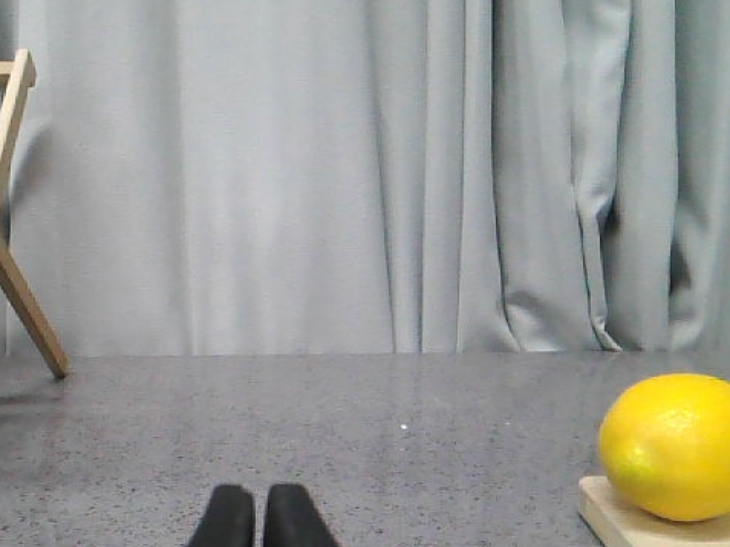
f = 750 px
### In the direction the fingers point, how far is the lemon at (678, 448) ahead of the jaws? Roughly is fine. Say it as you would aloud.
Eighteen centimetres

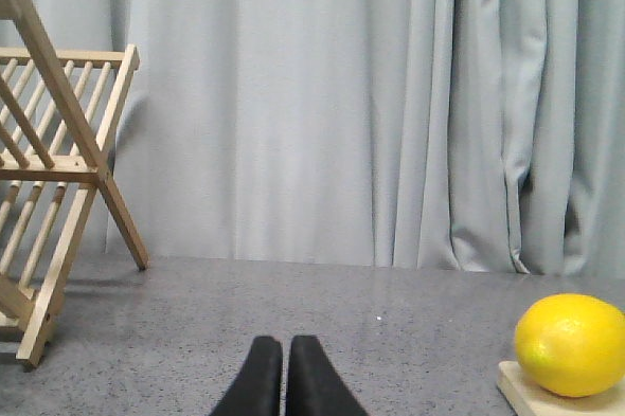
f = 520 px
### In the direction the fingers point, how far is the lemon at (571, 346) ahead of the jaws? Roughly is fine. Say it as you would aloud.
Eighteen centimetres

